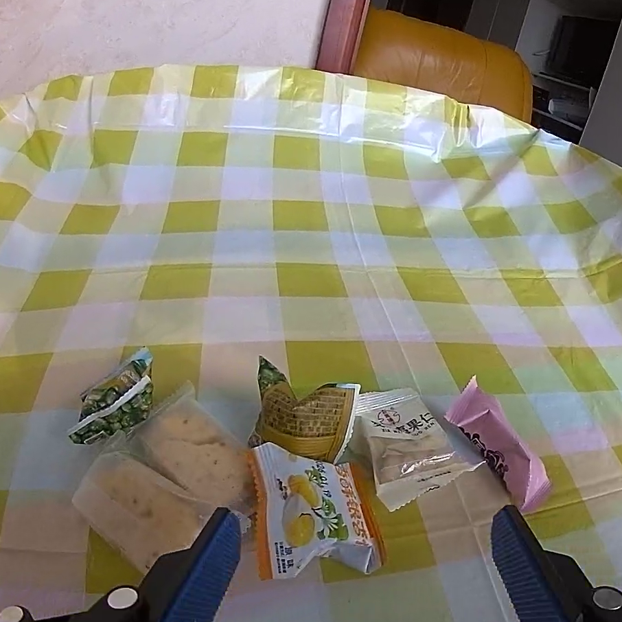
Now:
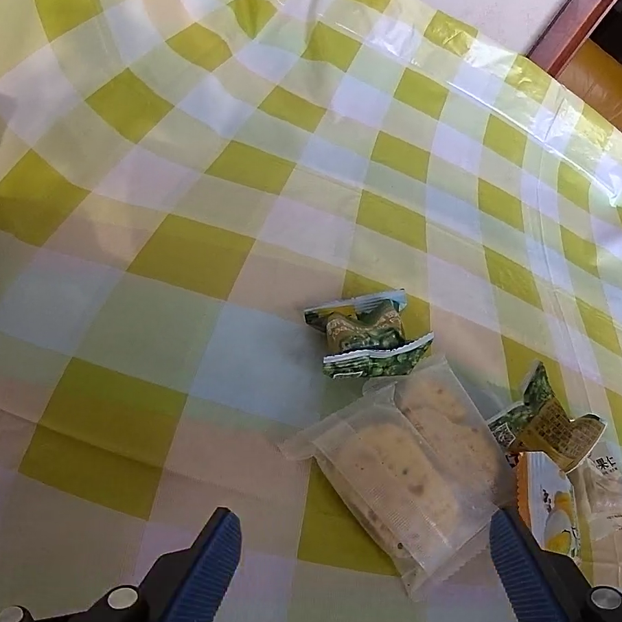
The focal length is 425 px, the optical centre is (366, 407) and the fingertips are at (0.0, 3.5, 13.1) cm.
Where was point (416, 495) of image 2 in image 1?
[148, 519]
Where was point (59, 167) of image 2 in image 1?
out of view
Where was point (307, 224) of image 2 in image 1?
[96, 319]
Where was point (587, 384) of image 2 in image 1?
[406, 348]
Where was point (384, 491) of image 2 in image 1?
[124, 523]
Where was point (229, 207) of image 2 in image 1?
[36, 332]
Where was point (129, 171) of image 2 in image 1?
out of view
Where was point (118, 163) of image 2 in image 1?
out of view
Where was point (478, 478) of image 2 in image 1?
[222, 487]
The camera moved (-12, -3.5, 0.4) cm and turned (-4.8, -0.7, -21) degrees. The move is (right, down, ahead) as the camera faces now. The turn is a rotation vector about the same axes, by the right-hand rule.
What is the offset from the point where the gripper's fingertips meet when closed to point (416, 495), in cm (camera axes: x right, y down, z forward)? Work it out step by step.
In image 1: (148, 519)
Lens distortion: too large to triangulate
Depth ~ 15.9 cm
Right of the camera = (x - centre x) * depth / focal length = (416 - 366) * 15.9 / 425 = 1.9 cm
Down from the camera = (y - centre y) * depth / focal length = (495 - 407) * 15.9 / 425 = 3.3 cm
Offset = (right, down, depth) - fingertips = (1.9, 3.3, 15.9) - (0.0, 3.5, 13.1) = (1.9, -0.2, 2.8) cm
Between the fingers? no
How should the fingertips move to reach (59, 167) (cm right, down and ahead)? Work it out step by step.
In image 1: out of view, so can't triangulate
Depth ~ 17.4 cm
Right of the camera ~ -18.5 cm
Down from the camera ~ -14.4 cm
Offset = (right, down, depth) - fingertips = (-18.5, -14.4, 17.4) - (0.0, 3.5, 13.1) = (-18.5, -17.9, 4.3) cm
Between the fingers? no
